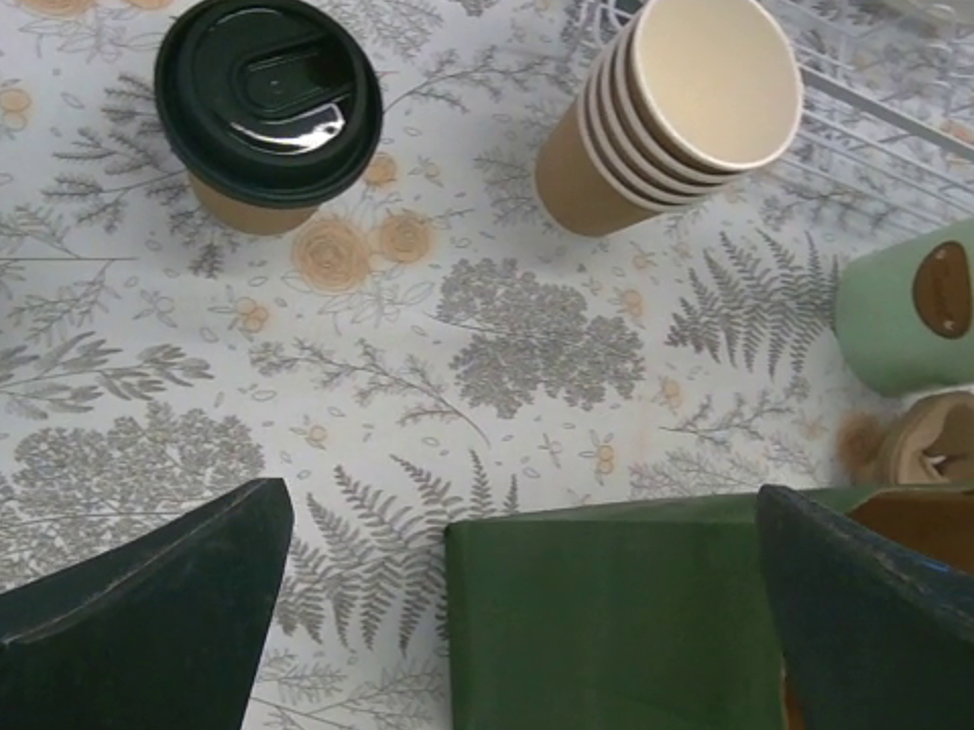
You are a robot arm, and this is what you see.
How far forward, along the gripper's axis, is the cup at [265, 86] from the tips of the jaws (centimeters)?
20.9
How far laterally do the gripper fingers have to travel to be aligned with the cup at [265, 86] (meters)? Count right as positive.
-0.102
